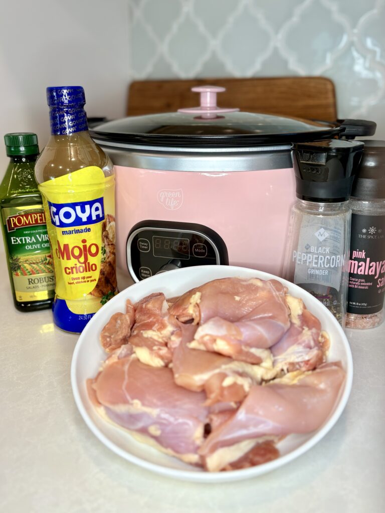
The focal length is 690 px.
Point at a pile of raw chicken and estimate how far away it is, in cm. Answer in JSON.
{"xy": [216, 371], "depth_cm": 64.9}
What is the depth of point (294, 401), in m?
0.64
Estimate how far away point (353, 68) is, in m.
1.08
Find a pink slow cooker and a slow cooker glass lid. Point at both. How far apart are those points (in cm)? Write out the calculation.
Pink slow cooker: at (206, 184), depth ~ 80.5 cm
Slow cooker glass lid: at (212, 126), depth ~ 83.8 cm
Gap in the image plane ~ 7.3 cm
Depth gap = 83.8 - 80.5 = 3.3 cm
Distance = sqrt(gap in the image plane**2 + depth gap**2) = sqrt(7.3**2 + 3.3**2) = 8.0 cm
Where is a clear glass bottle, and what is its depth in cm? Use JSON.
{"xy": [78, 211], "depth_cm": 79.5}
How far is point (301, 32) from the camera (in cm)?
109.9
